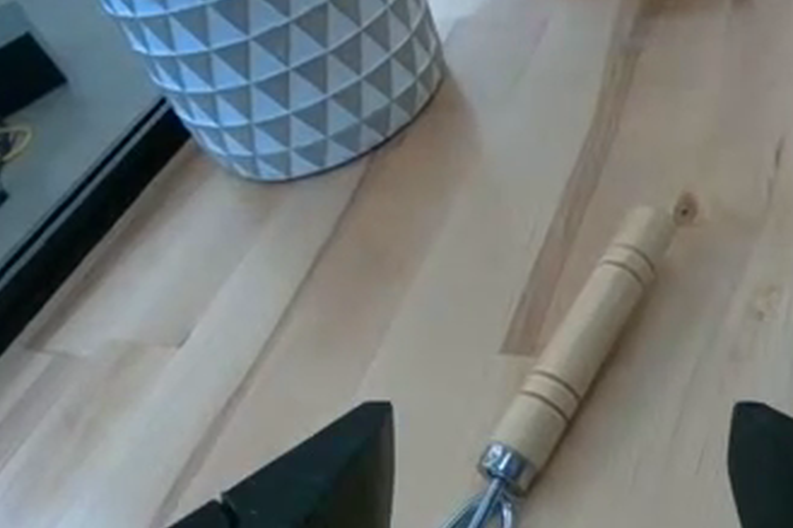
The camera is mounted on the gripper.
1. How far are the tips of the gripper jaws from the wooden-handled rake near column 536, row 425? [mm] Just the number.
104
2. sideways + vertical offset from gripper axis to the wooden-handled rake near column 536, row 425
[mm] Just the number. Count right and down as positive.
1, 50
